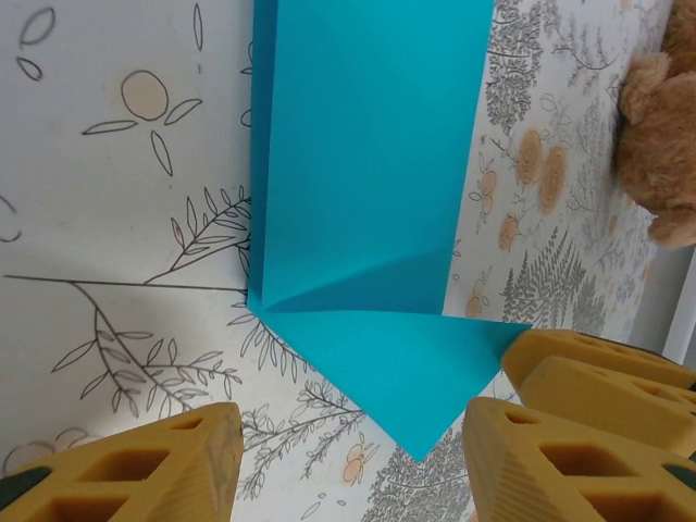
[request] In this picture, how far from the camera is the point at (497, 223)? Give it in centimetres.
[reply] It's 21.1 centimetres away.
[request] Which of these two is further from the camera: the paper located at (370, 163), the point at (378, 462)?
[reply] I'd go with the point at (378, 462).
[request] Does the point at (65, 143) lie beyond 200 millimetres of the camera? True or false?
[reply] false
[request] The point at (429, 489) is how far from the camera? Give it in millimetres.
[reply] 228 millimetres, roughly.
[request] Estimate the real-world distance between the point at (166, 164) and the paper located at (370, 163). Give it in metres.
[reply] That's roughly 0.059 metres.
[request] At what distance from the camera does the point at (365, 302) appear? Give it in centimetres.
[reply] Approximately 14.0 centimetres.
